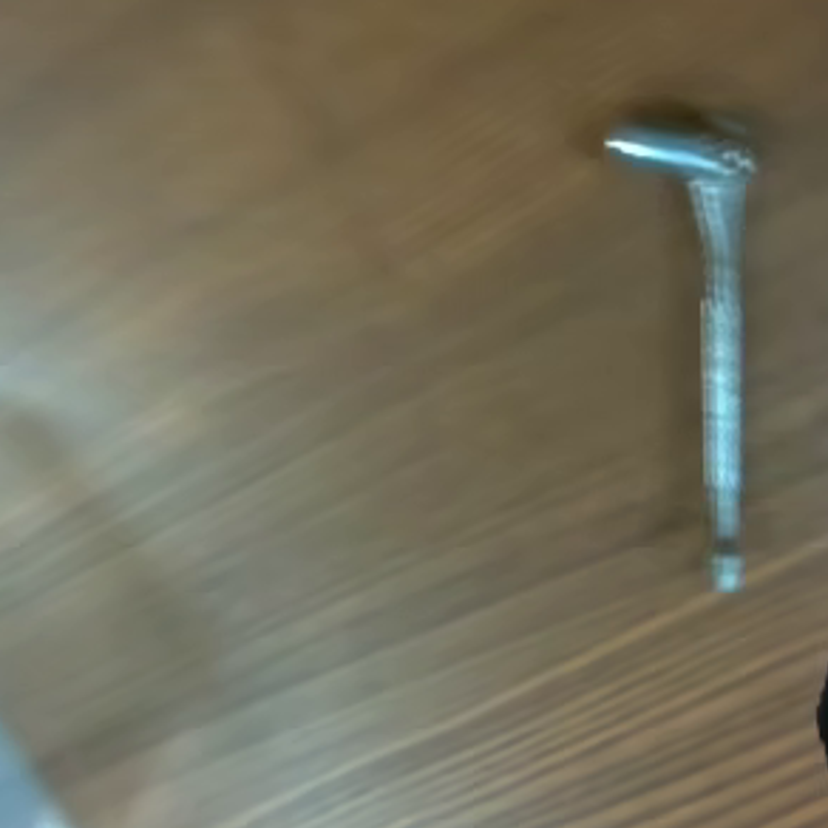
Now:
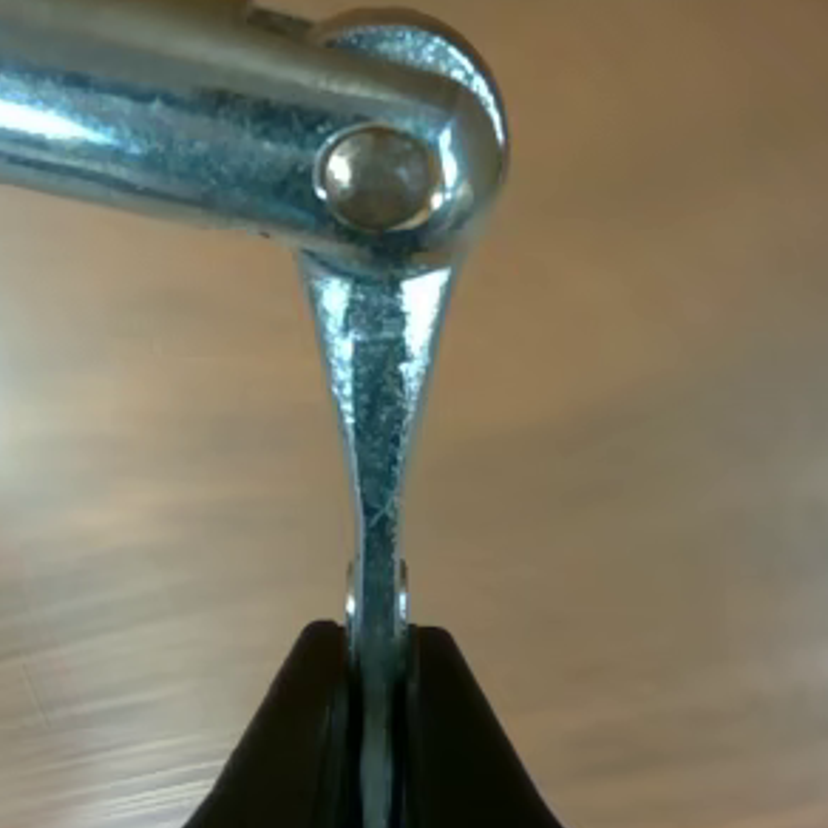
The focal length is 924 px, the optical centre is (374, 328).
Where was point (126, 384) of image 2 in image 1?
[185, 297]
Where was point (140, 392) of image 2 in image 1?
[197, 302]
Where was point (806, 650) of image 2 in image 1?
[789, 404]
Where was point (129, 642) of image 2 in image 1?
[229, 509]
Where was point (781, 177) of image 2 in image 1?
[673, 8]
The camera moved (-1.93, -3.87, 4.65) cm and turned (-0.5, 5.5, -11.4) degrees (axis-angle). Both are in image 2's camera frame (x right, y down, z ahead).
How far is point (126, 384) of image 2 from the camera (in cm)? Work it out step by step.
Match in image 1: (185, 297)
Lens distortion: small
Without the rotation = (185, 297) rotated by (0.5, -5.5, 11.4) degrees = (102, 242)
Disparity in y = 242 - 384 = -142 px
Pixels from centre = 242 - 328 = -86 px
Depth = (focal length * move down - pixels from centre * move ahead) / disparity = (924 * (-3.87) - (-86) * 4.65) / (-142) = (-3575.88 - (-399.9)) / (-142) = -3175.98 / (-142) = 22.4 cm
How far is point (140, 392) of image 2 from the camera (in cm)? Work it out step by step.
Match in image 1: (197, 302)
Lens distortion: small
Without the rotation = (197, 302) rotated by (0.5, -5.5, 11.4) degrees = (113, 249)
Disparity in y = 249 - 392 = -143 px
Pixels from centre = 249 - 328 = -79 px
Depth = (focal length * move down - pixels from centre * move ahead) / disparity = (924 * (-3.87) - (-79) * 4.65) / (-143) = (-3575.88 - (-367.35)) / (-143) = -3208.53 / (-143) = 22.4 cm
